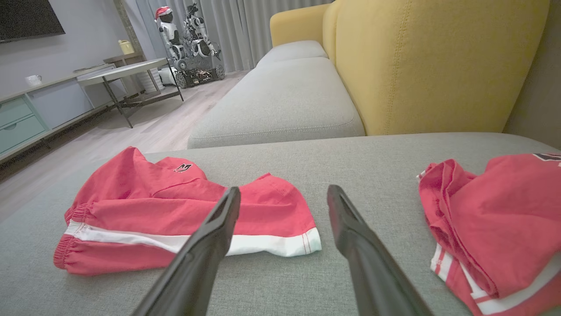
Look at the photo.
Q: Please compute the straight-line distance between the spot at (287, 278) and the yellow backrest at (438, 65). In centimetres, please. Round it. Use a full sentence.
A: The distance from the spot at (287, 278) to the yellow backrest at (438, 65) is 51 centimetres.
Q: Tell me how far into the scene the spot at (79, 295) sits, measured from the camera. In centimetres, please. Round it. Use a full sentence.
A: The distance between the camera and the spot at (79, 295) comes out to 24 centimetres.
Q: closest to cam between the spot at (378, 12) and the yellow backrest at (438, 65)? Use a full sentence.
A: Measured from the camera, the closer of the spot at (378, 12) and the yellow backrest at (438, 65) is the yellow backrest at (438, 65).
